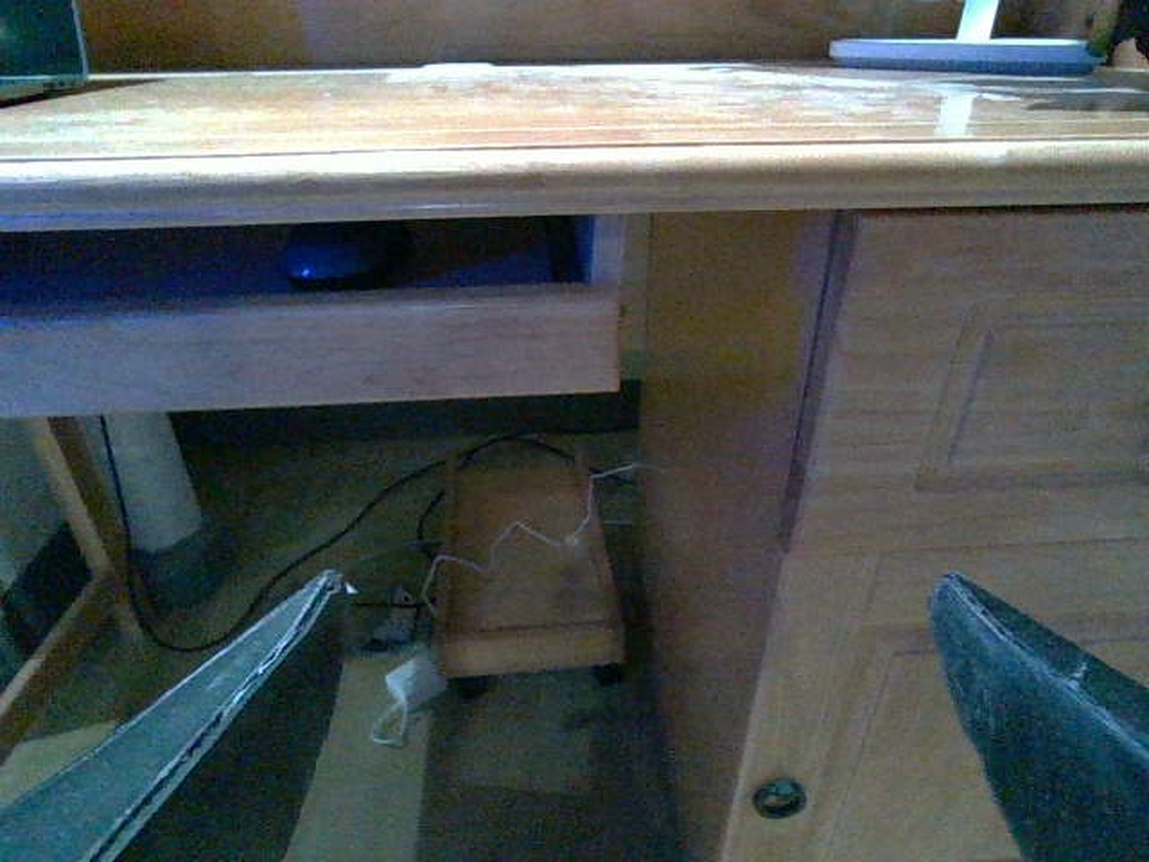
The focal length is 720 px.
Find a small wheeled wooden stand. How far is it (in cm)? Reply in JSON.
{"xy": [530, 575], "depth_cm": 105.7}
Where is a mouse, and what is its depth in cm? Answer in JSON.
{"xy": [333, 257], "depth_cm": 31.6}
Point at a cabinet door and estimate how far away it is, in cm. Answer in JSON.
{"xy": [970, 521], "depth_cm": 41.0}
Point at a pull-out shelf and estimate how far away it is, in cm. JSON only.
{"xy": [307, 351], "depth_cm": 32.2}
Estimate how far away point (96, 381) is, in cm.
32.1
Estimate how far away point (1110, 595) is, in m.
0.449
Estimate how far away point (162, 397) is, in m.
0.327
